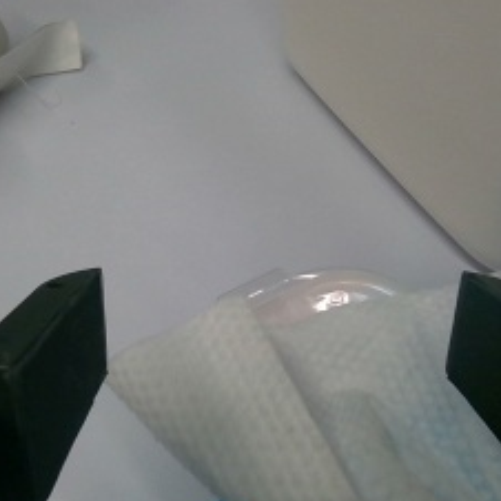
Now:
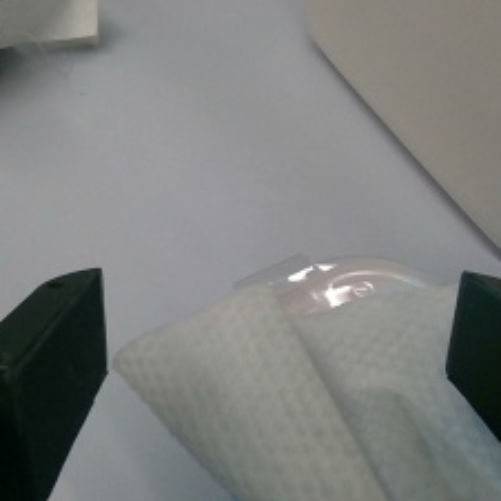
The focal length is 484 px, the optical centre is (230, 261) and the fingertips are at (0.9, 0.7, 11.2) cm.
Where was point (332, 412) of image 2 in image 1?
[300, 410]
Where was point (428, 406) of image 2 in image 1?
[398, 405]
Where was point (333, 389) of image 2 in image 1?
[306, 391]
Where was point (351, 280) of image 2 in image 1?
[325, 291]
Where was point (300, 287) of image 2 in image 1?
[277, 298]
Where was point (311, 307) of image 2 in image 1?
[289, 317]
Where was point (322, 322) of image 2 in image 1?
[299, 331]
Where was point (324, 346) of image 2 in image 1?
[300, 353]
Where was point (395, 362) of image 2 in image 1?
[367, 365]
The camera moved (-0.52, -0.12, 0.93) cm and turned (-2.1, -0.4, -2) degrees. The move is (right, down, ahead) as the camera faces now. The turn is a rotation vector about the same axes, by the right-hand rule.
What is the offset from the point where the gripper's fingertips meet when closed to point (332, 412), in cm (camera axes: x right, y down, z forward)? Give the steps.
Same point in image 1: (300, 410)
Lens distortion: small
Corrected for the turn = (300, 410) rotated by (2.1, 0.4, 2) degrees = (298, 393)
Shift in x = 298 − 332 = -34 px
Pixels from centre = 298 − 230 = 68 px
Depth = (focal length × move right − pixels from centre × move ahead) / shift = (484 × (-0.52) − 68 × 0.93) / (-34) = (-251.68 − 63.24) / (-34) = -314.92 / (-34) = 9.3 cm
Right of the camera = (x − centre x) × depth / focal length = (332 − 230) × 9.3 / 484 = 2.0 cm
Down from the camera = (y − centre y) × depth / focal length = (412 − 261) × 9.3 / 484 = 2.9 cm
Offset = (right, down, depth) − fingertips = (2.0, 2.9, 9.3) − (0.9, 0.7, 11.2) = (1.1, 2.2, -1.9) cm
Would the fingertips close on that exact spot? maybe
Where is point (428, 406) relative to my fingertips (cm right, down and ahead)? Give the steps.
Same point in image 1: (398, 405)
Lens distortion: small
Corrected for the turn = (398, 405) rotated by (2.1, 0.4, 2) degrees = (395, 392)
Shift in x = 395 − 428 = -33 px
Pixels from centre = 395 − 230 = 165 px
Depth = (focal length × move right − pixels from centre × move ahead) / shift = (484 × (-0.52) − 165 × 0.93) / (-33) = (-251.68 − 153.45) / (-33) = -405.13 / (-33) = 12.3 cm
Right of the camera = (x − centre x) × depth / focal length = (428 − 230) × 12.3 / 484 = 5.0 cm
Down from the camera = (y − centre y) × depth / focal length = (406 − 261) × 12.3 / 484 = 3.7 cm
Offset = (right, down, depth) − fingertips = (5.0, 3.7, 12.3) − (0.9, 0.7, 11.2) = (4.1, 3.0, 1.1) cm
Would the fingertips close on that exact spot? no
